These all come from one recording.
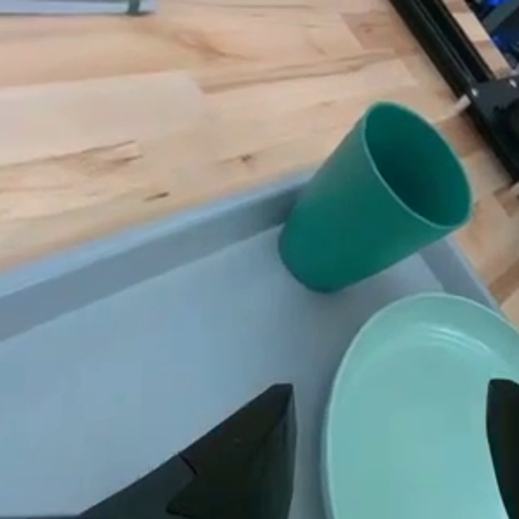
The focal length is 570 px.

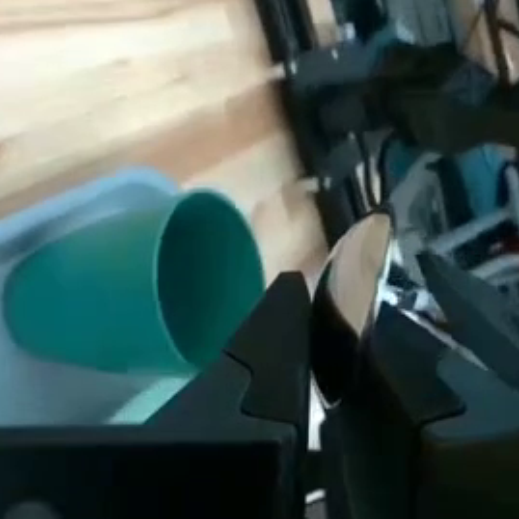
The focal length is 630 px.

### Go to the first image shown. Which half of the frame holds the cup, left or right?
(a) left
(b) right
(b) right

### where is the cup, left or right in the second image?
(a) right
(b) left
(b) left

